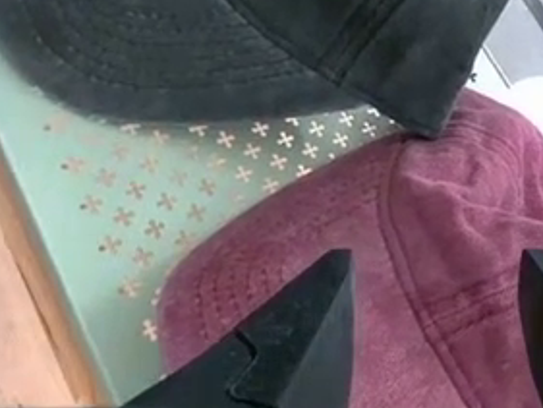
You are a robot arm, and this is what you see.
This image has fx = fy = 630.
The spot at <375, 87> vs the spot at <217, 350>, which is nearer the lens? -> the spot at <217, 350>
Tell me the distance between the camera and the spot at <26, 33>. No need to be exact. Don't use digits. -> twenty-four centimetres
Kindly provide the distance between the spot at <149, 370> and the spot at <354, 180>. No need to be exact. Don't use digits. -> nine centimetres
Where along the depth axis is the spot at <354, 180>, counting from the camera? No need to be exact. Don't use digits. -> twenty-three centimetres
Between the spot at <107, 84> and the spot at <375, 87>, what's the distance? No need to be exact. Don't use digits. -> ten centimetres
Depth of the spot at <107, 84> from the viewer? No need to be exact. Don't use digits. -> twenty-five centimetres
